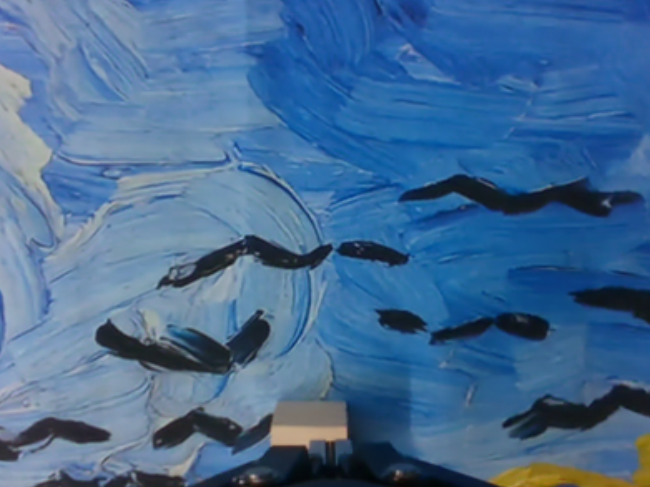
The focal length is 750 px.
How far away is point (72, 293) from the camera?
31.1cm

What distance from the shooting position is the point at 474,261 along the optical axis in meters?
0.31

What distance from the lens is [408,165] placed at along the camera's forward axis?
11.96 inches

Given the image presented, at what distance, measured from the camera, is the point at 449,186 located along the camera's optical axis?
30.5 cm

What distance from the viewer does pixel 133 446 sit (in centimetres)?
31.8

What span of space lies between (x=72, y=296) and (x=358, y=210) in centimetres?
12.2

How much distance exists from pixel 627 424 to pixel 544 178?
111 millimetres

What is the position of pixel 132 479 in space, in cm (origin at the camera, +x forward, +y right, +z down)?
(32.0, -8.2, 10.0)

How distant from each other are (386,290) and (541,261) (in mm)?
65

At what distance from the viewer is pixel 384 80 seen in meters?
0.30

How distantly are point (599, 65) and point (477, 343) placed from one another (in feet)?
0.40

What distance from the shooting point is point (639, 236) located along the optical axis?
30.7cm

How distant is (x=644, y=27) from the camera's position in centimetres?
29.7

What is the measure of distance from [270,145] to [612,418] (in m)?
0.18

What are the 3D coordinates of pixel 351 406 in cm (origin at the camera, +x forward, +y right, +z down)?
(31.7, 1.1, 6.9)

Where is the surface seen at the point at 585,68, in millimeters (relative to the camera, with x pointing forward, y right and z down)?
(299, 104, -70)

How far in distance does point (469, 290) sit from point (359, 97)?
0.09 m

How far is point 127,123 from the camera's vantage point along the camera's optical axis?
0.992 feet
